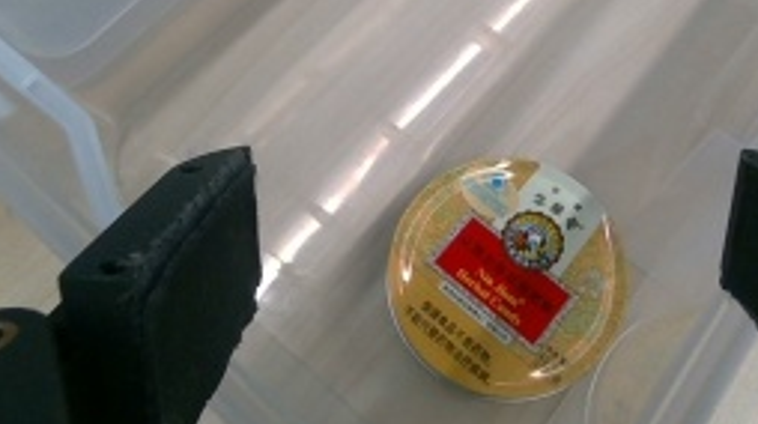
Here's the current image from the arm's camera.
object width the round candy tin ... 6.9 centimetres
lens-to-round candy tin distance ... 18.8 centimetres
